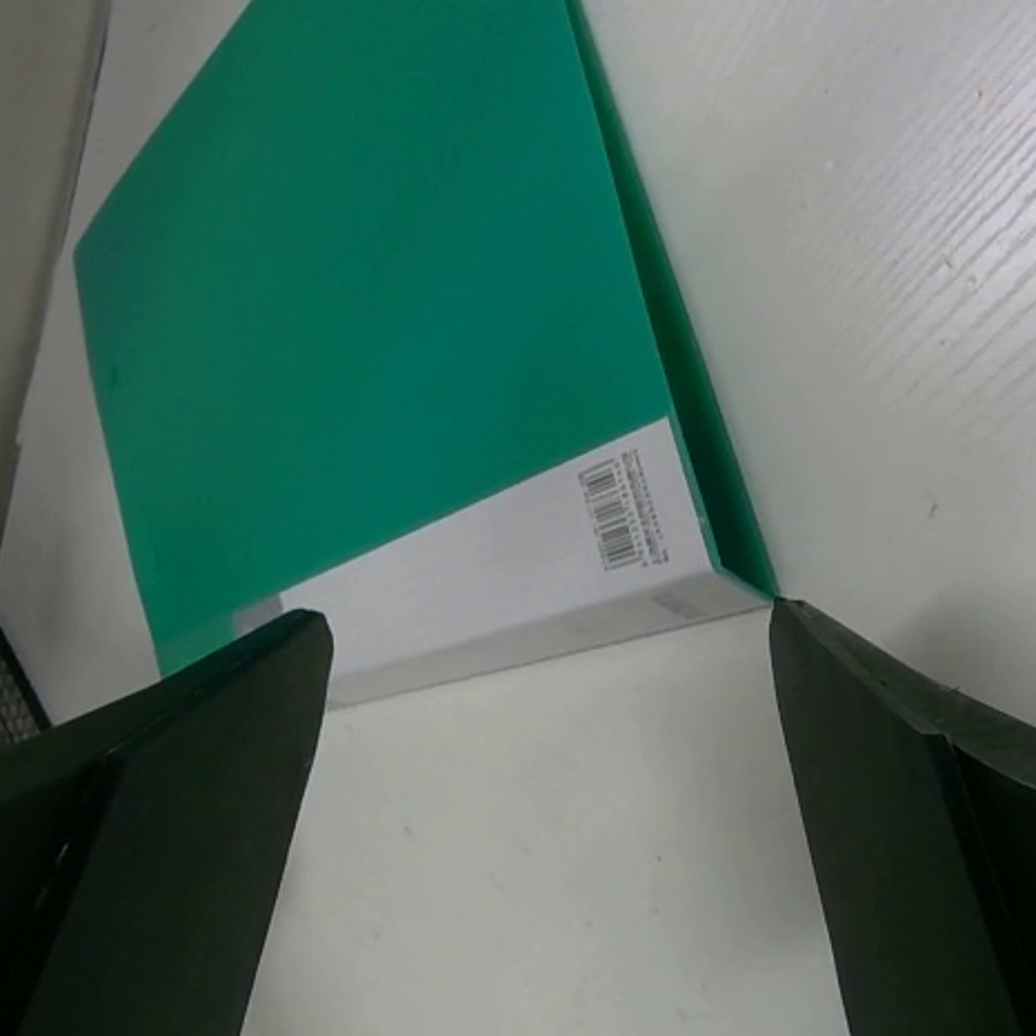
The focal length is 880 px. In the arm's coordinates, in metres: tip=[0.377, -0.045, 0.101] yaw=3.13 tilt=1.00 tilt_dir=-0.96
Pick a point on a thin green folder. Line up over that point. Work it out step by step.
Thin green folder: at (390, 341)
Where the gripper would land: (782, 556)
Gap right in the image ≈ -0.124 m
Gap up in the image ≈ 0.056 m
Image right, in the arm's axes = (cos(yaw), sin(yaw)) = (cos(3.13), sin(3.13)) = (-1.000, 0.012)
Image up, in the arm's axes = (-sin(yaw), cos(yaw)) = (-0.012, -1.000)
Move = gap right · image right + gap up · image up = -0.124 · (-1.000, 0.012) + 0.056 · (-0.012, -1.000) = (0.123, -0.057) m
Goal = tip + move = (0.377, -0.045) + (0.123, -0.057) = (0.500, -0.102) m
Distance to move = √(0.123² + (-0.057)²) = 0.136 m
Lined up before the move (within 0.02 m)? 0.136 ≥ 0.02, so no
